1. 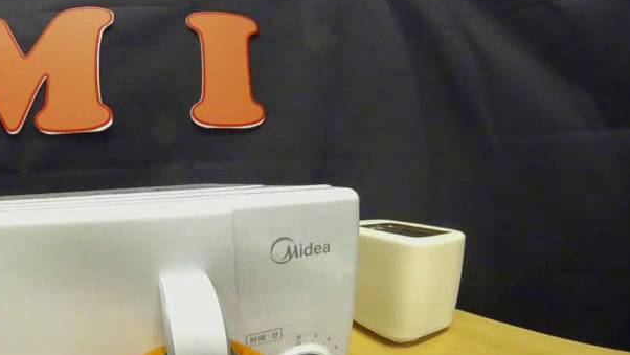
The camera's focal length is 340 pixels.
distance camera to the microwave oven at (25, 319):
9.3 cm
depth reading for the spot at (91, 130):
52.7 cm
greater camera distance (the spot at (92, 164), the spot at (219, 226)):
the spot at (92, 164)
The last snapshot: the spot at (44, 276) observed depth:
10.1 cm
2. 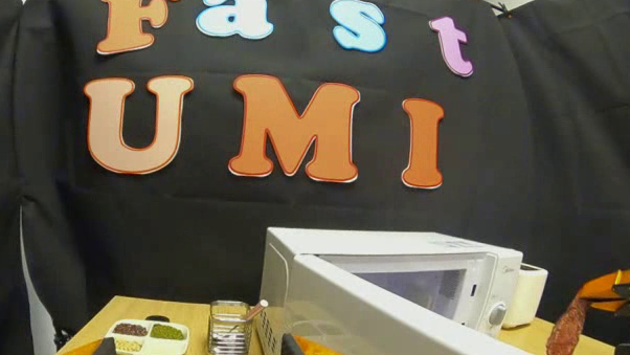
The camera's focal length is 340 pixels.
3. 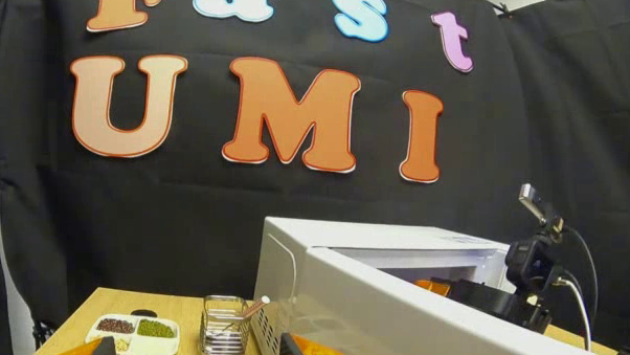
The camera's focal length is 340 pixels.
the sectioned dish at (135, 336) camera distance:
45.3 cm
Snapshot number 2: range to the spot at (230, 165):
89.5 cm
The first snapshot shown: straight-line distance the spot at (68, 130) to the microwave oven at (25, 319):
55.8 cm
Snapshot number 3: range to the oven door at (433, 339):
19.9 cm
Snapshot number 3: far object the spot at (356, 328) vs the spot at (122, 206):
the spot at (122, 206)
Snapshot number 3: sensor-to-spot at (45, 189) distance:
70.5 cm
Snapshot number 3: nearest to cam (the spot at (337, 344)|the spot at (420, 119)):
the spot at (337, 344)
